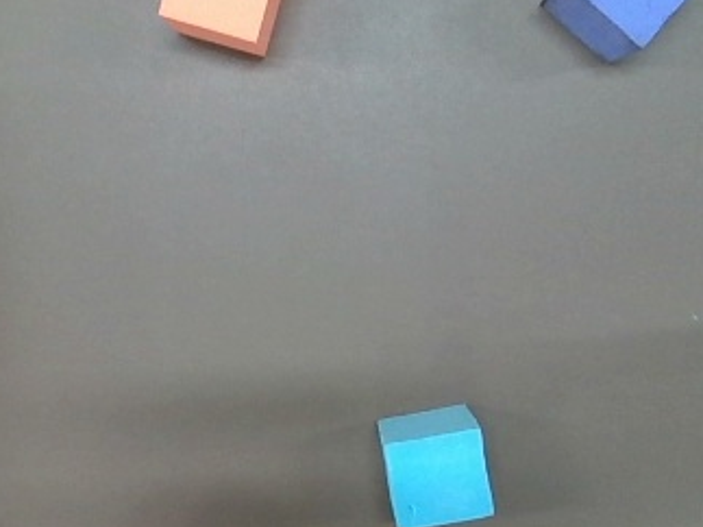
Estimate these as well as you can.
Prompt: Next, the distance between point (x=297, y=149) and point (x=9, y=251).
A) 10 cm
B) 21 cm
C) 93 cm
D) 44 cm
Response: B

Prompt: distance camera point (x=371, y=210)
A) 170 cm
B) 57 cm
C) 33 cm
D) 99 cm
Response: B

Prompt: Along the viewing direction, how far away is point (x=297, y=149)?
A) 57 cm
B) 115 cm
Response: A

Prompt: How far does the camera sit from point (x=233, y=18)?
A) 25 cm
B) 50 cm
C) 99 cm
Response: B

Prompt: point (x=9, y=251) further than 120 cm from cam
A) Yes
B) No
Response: B

